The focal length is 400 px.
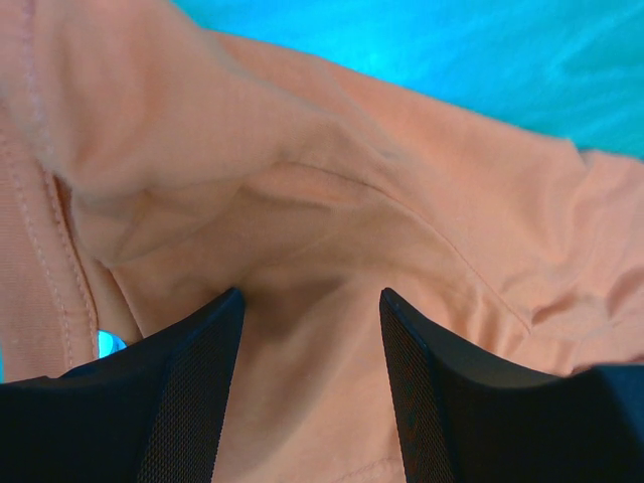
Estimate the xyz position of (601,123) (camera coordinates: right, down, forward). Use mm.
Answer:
(139, -62, 195)

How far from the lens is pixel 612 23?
17.9cm

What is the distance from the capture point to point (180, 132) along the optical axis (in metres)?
0.119

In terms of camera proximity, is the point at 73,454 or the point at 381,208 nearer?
the point at 73,454

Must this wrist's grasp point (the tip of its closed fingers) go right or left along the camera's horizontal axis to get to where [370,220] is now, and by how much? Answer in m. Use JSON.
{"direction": "right", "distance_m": 0.025}

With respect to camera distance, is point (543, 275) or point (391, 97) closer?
point (391, 97)

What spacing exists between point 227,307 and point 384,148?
0.083 m

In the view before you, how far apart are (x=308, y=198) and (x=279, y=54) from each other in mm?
49

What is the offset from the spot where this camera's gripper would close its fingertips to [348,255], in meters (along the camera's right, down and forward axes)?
(0.016, -0.015, 0.011)

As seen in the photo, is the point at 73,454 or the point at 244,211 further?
the point at 244,211

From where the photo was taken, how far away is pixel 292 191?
0.138 meters

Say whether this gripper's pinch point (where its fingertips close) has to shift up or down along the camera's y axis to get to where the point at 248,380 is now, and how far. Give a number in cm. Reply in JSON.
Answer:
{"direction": "down", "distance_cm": 3.7}

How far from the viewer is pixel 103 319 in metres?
0.135

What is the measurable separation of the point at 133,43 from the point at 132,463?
10.8 cm

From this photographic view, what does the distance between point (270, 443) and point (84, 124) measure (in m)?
0.140

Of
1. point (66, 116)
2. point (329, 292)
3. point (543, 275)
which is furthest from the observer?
point (543, 275)

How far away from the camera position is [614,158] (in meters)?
0.205

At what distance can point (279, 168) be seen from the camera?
0.138 meters

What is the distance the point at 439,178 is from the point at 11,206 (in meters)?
0.153

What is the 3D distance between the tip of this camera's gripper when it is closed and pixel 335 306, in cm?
1.9

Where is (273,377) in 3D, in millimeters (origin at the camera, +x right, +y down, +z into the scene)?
(-21, 55, 164)

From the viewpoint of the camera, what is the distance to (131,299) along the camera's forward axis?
13.5 centimetres

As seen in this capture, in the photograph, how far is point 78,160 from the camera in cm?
11.4

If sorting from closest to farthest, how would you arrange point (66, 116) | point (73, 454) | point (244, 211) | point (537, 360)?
point (73, 454) → point (66, 116) → point (244, 211) → point (537, 360)

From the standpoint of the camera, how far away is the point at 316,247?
15.4 centimetres

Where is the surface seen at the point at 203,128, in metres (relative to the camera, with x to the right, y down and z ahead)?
(-0.037, -0.036, 0.121)

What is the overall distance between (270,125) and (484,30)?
0.099 metres
